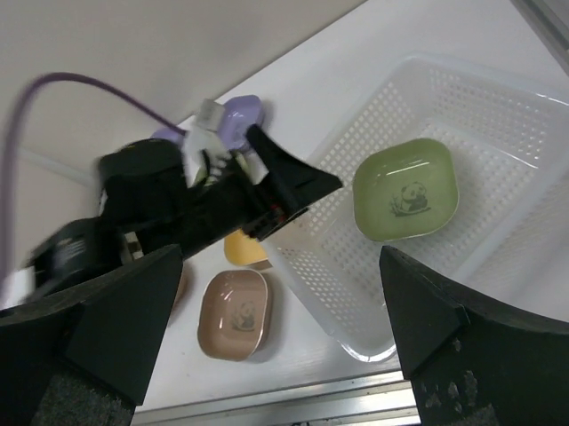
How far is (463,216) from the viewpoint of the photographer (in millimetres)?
455

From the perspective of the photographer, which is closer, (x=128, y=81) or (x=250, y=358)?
(x=250, y=358)

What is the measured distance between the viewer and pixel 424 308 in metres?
0.100

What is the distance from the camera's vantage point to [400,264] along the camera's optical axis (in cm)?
12.2

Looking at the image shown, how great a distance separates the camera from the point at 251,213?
35.8 centimetres

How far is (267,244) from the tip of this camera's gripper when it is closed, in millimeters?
343

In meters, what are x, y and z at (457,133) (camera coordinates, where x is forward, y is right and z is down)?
(0.501, 0.238, -0.111)

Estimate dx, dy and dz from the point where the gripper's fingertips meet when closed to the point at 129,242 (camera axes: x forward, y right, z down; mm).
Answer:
(138, -129, 8)

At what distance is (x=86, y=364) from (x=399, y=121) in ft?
1.727

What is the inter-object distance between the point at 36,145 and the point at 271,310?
0.877 meters

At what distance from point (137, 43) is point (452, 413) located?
2.858 ft

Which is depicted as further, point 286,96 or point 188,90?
point 188,90

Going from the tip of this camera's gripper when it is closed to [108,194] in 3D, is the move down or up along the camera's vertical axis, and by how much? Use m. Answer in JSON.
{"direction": "up", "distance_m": 0.031}

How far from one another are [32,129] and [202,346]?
78.3 centimetres

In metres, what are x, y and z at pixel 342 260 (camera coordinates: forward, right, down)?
(0.527, 0.076, 0.075)

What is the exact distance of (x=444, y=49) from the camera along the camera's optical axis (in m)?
0.576

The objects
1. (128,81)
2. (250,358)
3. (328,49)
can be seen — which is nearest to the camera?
(250,358)

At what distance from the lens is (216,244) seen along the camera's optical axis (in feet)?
2.291

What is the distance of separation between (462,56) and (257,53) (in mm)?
453

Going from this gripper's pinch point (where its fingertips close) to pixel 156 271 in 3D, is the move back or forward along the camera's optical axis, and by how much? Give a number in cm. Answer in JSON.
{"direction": "back", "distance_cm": 2.6}

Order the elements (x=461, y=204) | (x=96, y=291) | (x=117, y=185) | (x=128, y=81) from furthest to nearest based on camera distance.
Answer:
(x=128, y=81), (x=461, y=204), (x=117, y=185), (x=96, y=291)

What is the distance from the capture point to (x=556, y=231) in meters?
0.397

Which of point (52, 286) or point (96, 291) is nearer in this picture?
point (96, 291)

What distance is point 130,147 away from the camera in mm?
279

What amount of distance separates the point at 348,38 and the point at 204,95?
38.9 cm

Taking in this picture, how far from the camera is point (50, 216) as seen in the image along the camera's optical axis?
0.979m

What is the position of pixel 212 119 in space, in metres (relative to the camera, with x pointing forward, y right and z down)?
(0.373, -0.085, -0.098)
